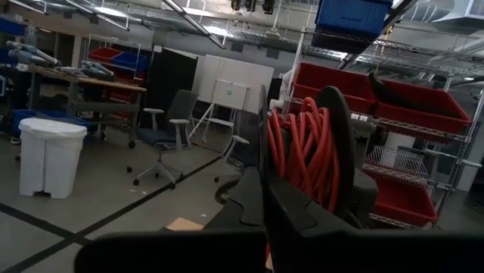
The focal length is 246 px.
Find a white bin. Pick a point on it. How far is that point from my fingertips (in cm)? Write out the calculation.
Where the fingertips would meet: at (266, 181), depth ≈ 11.0 cm
White bin: at (48, 154), depth ≈ 196.4 cm
Ahead = object depth - fingertip depth = 196.4 - 11.0 = 185.4 cm
Right of the fingertips ≈ -159.7 cm
Down from the fingertips ≈ 11.4 cm
Distance = sqrt(ahead^2 + right^2 + down^2) = sqrt(185.4^2 + (-159.7)^2 + 11.4^2) = 245.0 cm
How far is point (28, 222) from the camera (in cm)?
170.0
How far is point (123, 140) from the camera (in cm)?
416.0
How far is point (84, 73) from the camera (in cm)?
311.4
